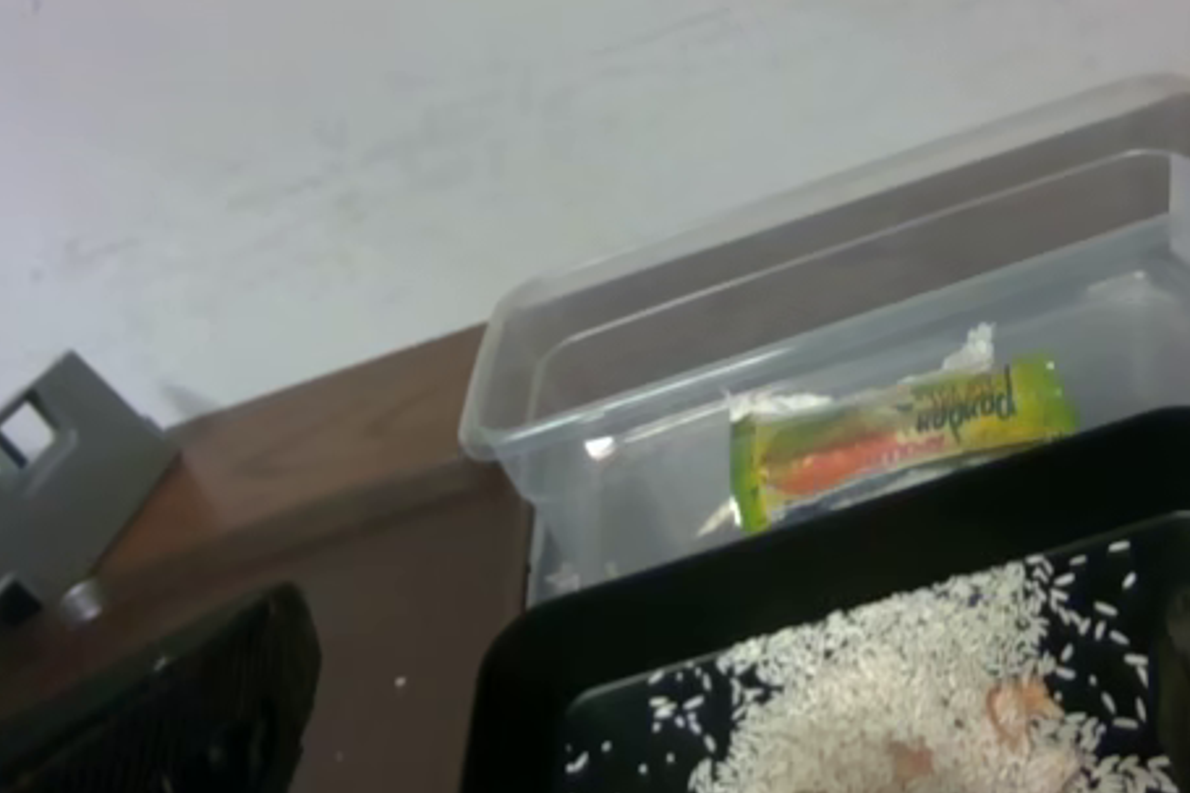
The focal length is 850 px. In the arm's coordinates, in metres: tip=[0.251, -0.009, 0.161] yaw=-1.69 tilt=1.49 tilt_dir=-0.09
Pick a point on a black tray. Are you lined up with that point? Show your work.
Black tray: at (1180, 482)
Where the gripper would land if lowered straight down: below the picture
Error right in the picture ≈ 0.114 m
Error up in the picture ≈ 0.174 m
Picture right, in the arm's axes = (cos(yaw), sin(yaw)) = (cos(-1.69), sin(-1.69)) = (-0.119, -0.993)
Picture up, in the arm's axes = (-sin(yaw), cos(yaw)) = (0.993, -0.119)
Move = error right × picture right + error up × picture up = 0.114 × (-0.119, -0.993) + 0.174 × (0.993, -0.119) = (0.159, -0.134) m
New position = tip + move = (0.251, -0.009) + (0.159, -0.134) = (0.410, -0.143) m
Length of the move = √(0.159² + (-0.134)²) = 0.208 m
Lined up (within 0.02 m)? 0.208 ≥ 0.02, so no
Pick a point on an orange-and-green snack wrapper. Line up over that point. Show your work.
Orange-and-green snack wrapper: at (809, 454)
Where the gripper would land if lowered straight down: below the picture
Error right in the picture ≈ -0.011 m
Error up in the picture ≈ 0.204 m
Picture right, in the arm's axes = (cos(yaw), sin(yaw)) = (cos(-1.69), sin(-1.69)) = (-0.119, -0.993)
Picture up, in the arm's axes = (-sin(yaw), cos(yaw)) = (0.993, -0.119)
Move = error right × picture right + error up × picture up = -0.011 × (-0.119, -0.993) + 0.204 × (0.993, -0.119) = (0.204, -0.013) m
New position = tip + move = (0.251, -0.009) + (0.204, -0.013) = (0.455, -0.022) m
Length of the move = √(0.204² + (-0.013)²) = 0.204 m
Already lined up (within 0.02 m)? 0.204 ≥ 0.02, so no
